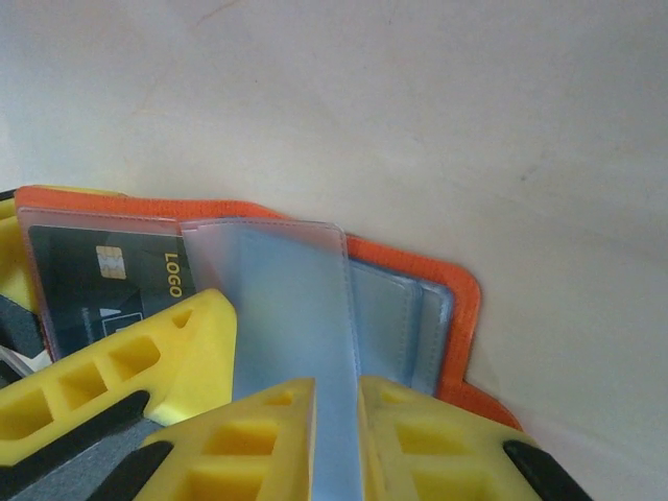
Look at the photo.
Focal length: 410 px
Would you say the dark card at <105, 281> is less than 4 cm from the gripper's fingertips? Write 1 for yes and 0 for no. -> 0
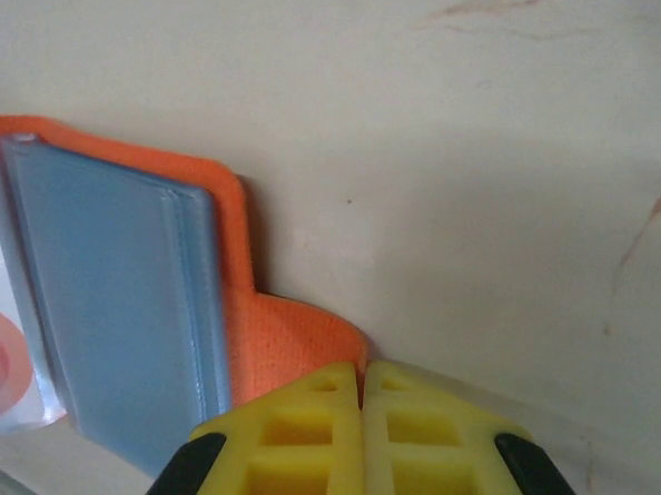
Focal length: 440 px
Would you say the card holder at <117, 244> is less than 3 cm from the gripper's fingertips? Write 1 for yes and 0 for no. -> 0
